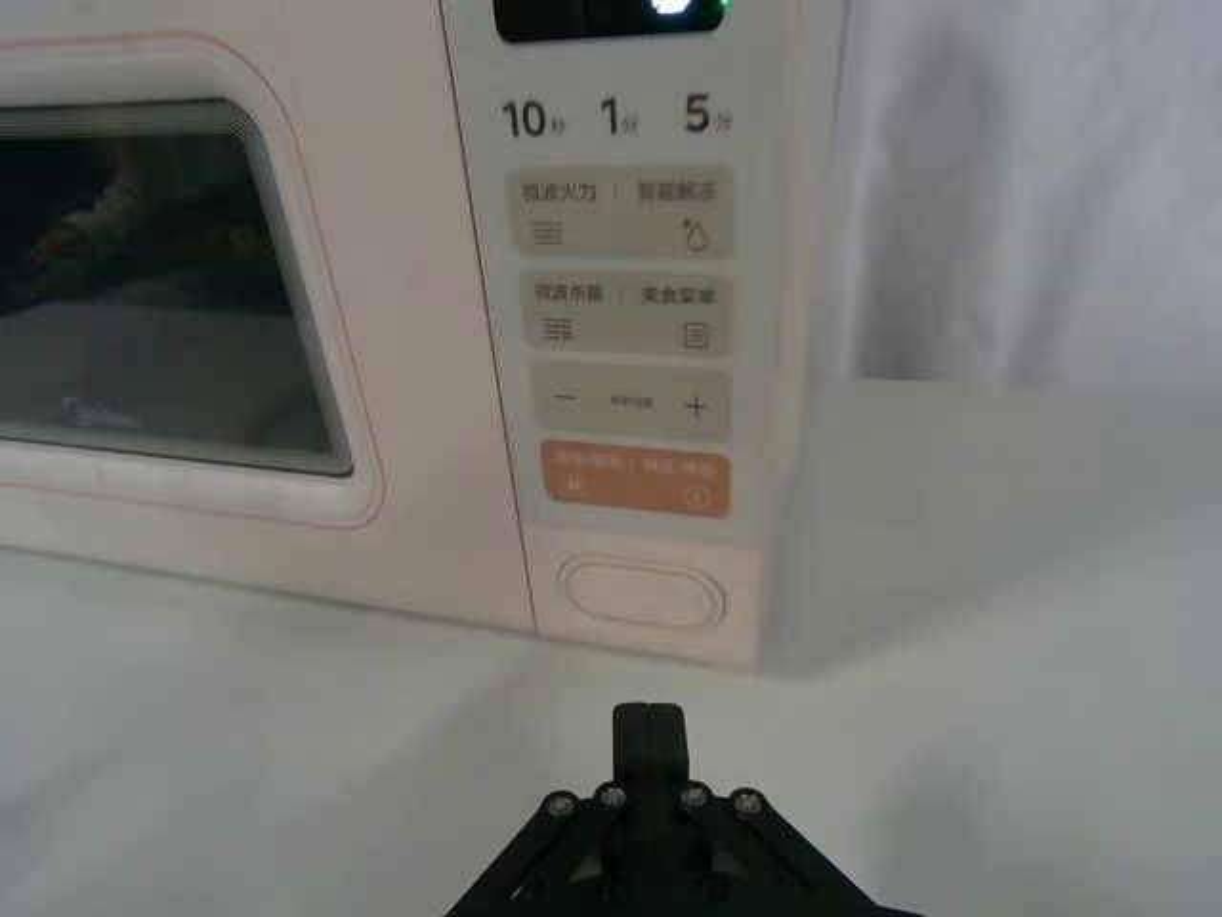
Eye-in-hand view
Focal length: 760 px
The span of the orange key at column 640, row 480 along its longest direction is 0.060 m.
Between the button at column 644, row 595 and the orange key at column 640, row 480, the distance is 0.047 m.
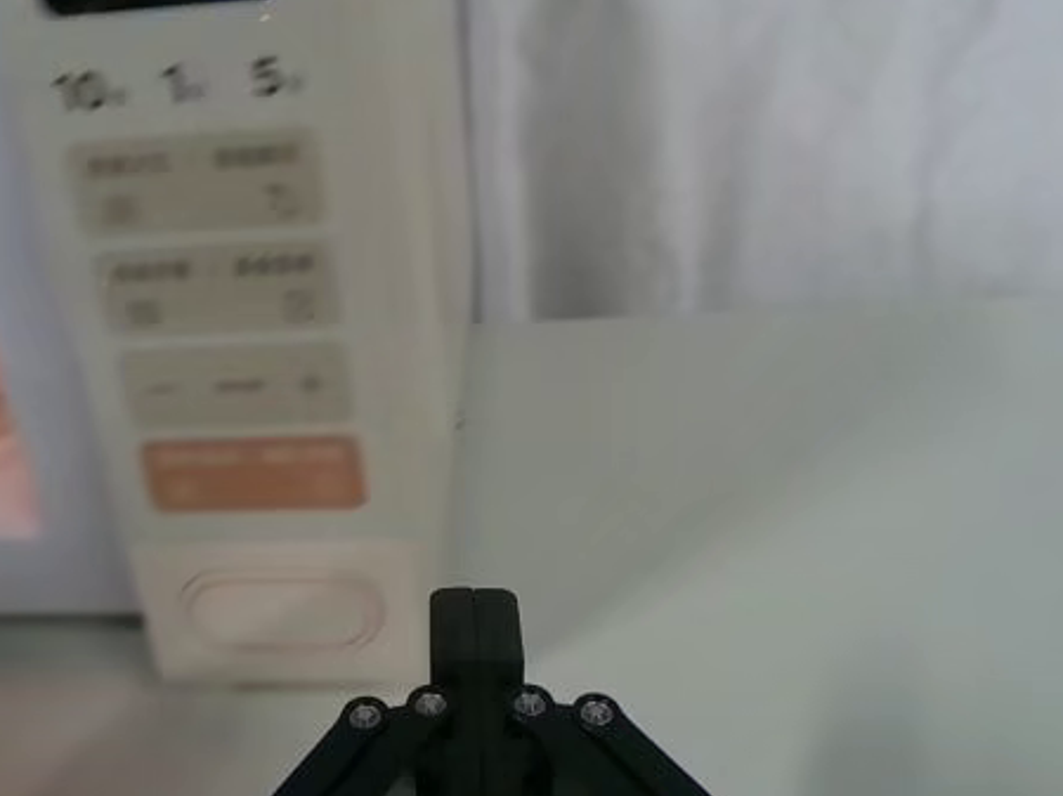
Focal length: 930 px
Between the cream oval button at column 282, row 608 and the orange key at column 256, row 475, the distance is 0.045 m.
